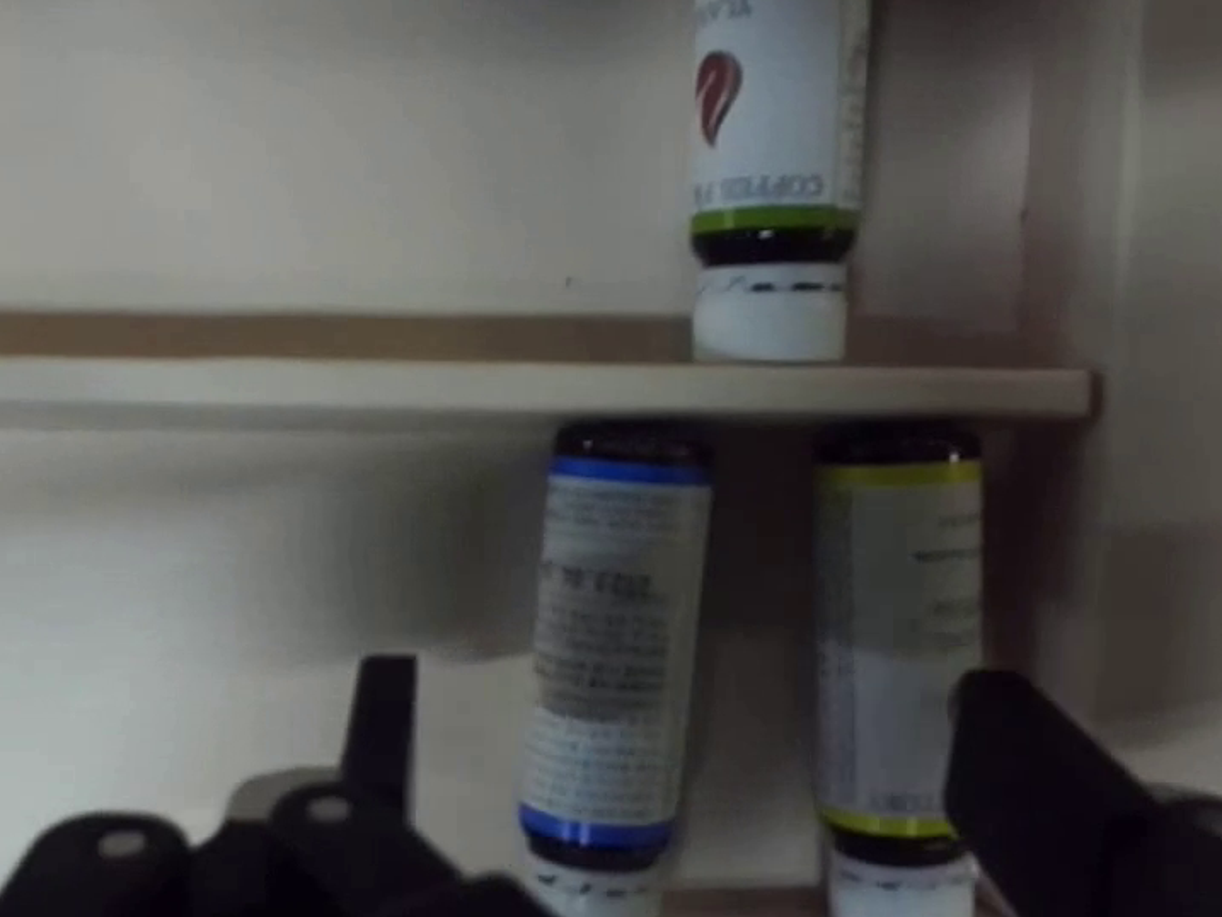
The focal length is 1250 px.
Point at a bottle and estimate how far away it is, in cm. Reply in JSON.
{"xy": [764, 34], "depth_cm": 17.2}
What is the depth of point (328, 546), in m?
0.198
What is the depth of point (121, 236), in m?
0.188
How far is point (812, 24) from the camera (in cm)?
17.1
